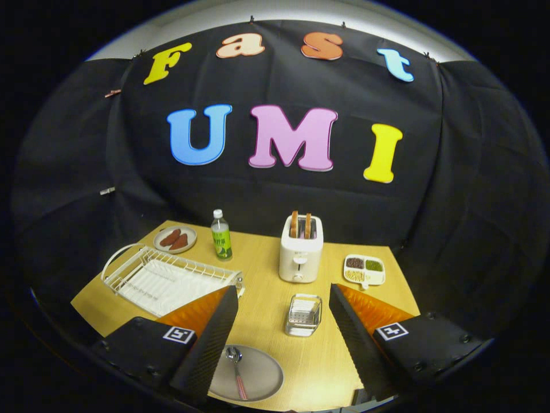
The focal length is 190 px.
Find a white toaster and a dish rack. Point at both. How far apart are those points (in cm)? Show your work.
White toaster: pixel (299, 248), depth ≈ 49.3 cm
Dish rack: pixel (161, 280), depth ≈ 47.1 cm
Gap in the image plane ≈ 45.2 cm
Depth gap = 49.3 - 47.1 = 2.2 cm
Total distance = √(gap in the image plane² + depth gap²) = √(45.2² + 2.2²) = 45.3 cm
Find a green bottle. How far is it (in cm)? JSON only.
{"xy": [220, 227], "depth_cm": 57.9}
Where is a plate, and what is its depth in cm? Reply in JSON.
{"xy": [187, 230], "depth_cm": 76.4}
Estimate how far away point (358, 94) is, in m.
0.573
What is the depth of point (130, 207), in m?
0.857
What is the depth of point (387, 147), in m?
0.678
